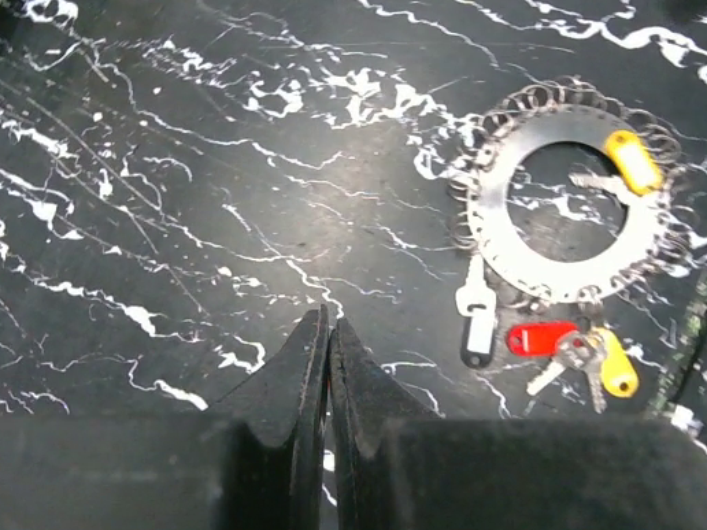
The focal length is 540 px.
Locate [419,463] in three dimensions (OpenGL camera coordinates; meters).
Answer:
(0.004, -0.012, -0.031)

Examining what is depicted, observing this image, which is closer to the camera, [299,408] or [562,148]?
[299,408]

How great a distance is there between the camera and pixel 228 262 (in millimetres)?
381

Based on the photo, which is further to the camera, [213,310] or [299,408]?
[213,310]

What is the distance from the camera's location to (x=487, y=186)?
382mm

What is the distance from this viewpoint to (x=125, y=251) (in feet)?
1.253

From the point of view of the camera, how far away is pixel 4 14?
1.313 feet

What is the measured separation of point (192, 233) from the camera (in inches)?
15.08

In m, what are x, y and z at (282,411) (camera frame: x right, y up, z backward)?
(-0.011, -0.022, -0.081)

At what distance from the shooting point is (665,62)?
15.46 inches

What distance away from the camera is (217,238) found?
0.383 meters

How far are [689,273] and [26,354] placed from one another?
47.2cm

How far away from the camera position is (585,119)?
38.4 cm

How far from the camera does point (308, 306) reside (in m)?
0.378

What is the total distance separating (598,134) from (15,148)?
42.7cm

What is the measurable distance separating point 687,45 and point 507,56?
130mm

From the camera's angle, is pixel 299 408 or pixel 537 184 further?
pixel 537 184

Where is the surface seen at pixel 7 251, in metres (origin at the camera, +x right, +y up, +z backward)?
(-0.255, 0.010, -0.382)

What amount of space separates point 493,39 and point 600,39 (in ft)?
0.254

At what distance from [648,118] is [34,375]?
18.77 inches

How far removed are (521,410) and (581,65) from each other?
0.251 metres
